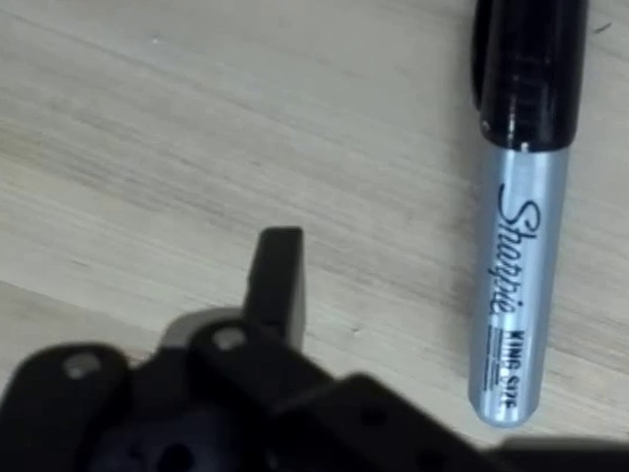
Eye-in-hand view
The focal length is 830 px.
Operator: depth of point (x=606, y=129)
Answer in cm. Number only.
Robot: 21.1
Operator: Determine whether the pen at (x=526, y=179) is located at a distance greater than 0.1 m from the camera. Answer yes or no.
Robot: Yes.
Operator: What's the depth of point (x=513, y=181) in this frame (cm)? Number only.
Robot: 20.0
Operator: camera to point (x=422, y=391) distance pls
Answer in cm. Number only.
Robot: 26.3
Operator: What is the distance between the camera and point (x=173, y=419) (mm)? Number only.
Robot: 115
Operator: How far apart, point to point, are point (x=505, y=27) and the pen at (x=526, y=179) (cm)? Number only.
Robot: 3.8
